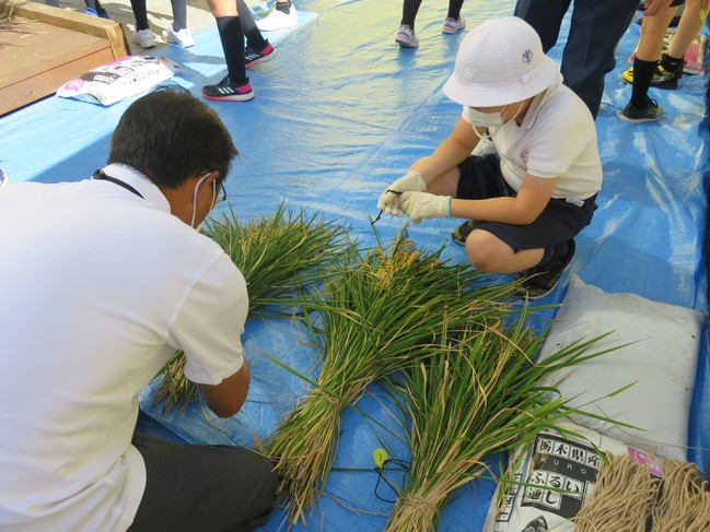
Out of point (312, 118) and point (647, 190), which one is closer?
point (647, 190)

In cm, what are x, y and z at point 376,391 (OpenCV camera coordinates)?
(7, 40, 159)

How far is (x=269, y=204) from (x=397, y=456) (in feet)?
4.38

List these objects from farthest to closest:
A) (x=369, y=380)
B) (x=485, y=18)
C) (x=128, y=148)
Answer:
(x=485, y=18)
(x=369, y=380)
(x=128, y=148)

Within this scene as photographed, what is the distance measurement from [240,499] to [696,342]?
1367 millimetres

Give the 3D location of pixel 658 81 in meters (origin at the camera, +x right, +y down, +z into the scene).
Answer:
(1.76, -1.08, 2.93)

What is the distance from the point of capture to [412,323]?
5.25 feet

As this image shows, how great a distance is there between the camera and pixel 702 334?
5.36ft

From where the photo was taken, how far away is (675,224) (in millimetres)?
2118

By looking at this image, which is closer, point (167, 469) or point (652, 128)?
point (167, 469)

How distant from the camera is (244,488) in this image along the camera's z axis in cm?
122

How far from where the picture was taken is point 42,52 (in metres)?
3.18

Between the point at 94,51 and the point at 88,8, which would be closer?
the point at 94,51

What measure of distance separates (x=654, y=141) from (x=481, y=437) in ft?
6.63

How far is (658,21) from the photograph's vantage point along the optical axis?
96.8 inches

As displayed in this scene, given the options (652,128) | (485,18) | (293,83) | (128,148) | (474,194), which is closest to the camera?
(128,148)

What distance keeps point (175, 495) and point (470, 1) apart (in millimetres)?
4425

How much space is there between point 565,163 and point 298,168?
4.56 feet

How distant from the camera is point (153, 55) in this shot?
364 centimetres

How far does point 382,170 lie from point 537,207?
103 centimetres

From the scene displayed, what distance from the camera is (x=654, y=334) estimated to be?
1.51m

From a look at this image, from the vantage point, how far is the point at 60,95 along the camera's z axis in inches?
121

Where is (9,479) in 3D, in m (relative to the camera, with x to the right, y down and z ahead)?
(-0.54, 0.33, 0.78)
